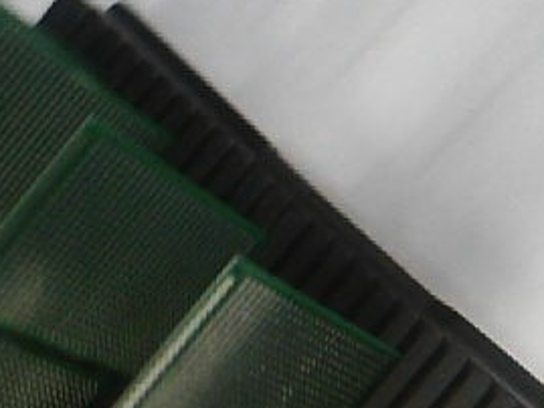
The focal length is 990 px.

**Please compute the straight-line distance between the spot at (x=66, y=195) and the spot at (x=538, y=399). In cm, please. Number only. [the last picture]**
14.4

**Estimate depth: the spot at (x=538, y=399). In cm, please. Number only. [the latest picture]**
28.0

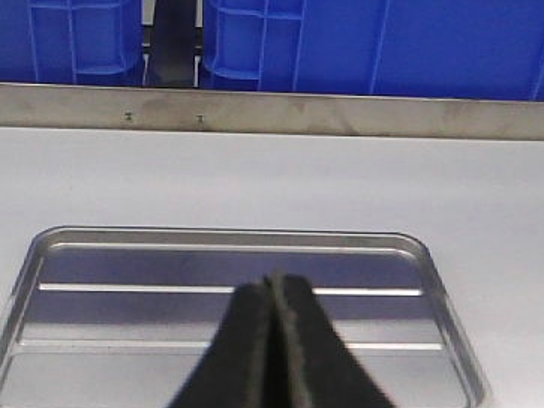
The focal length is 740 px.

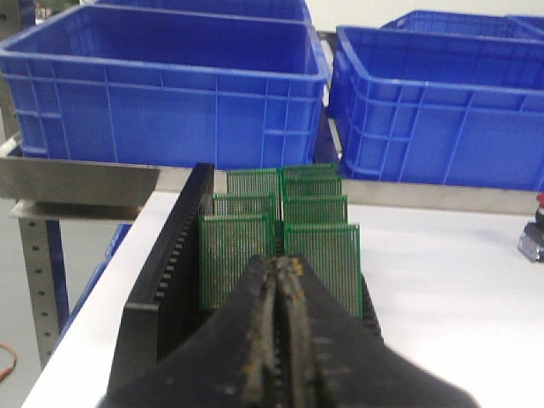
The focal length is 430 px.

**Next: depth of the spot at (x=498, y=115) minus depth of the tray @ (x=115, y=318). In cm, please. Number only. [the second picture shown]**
21.1

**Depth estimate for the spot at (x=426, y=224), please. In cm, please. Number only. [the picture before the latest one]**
50.0

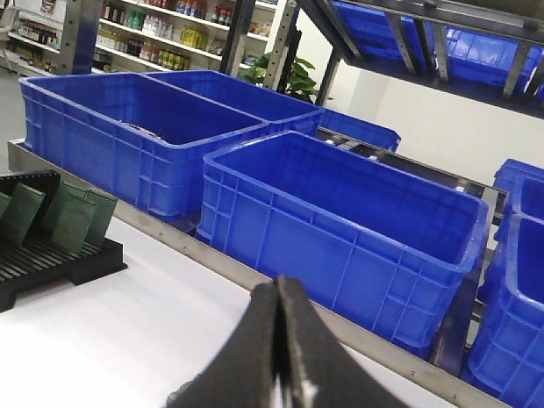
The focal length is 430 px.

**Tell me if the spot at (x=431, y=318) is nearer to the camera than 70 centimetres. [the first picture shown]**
yes

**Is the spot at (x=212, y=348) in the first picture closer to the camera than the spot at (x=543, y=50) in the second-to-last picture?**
yes

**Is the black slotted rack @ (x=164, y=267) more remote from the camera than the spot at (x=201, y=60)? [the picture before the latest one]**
no

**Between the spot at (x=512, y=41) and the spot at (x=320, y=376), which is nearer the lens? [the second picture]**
spot at (x=320, y=376)

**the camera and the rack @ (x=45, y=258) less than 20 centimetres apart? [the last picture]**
no

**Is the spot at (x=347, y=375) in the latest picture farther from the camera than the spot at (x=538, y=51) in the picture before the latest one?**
no

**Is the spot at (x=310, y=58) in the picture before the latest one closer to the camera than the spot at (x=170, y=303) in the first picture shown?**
no

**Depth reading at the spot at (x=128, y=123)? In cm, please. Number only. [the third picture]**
57.6

